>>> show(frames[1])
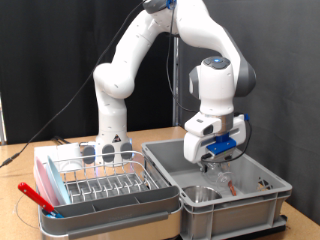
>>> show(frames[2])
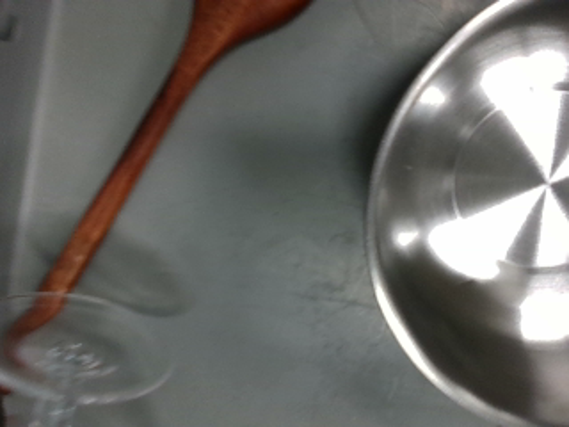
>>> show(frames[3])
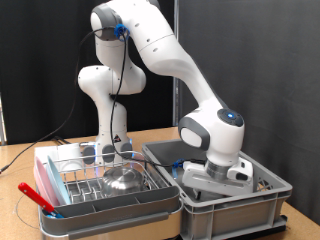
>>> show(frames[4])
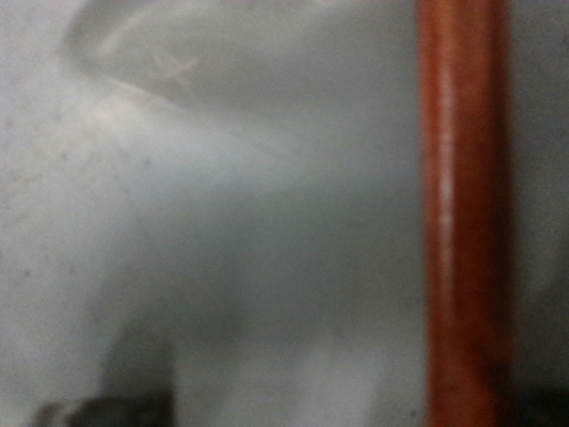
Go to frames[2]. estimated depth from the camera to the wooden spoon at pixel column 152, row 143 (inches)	7.6
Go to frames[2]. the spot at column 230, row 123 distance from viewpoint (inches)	7.7
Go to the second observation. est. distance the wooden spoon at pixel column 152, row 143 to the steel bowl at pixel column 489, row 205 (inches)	4.7
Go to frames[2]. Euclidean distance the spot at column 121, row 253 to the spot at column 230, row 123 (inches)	2.6
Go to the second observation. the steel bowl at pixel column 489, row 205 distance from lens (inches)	7.4
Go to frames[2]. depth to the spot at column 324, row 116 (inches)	7.5
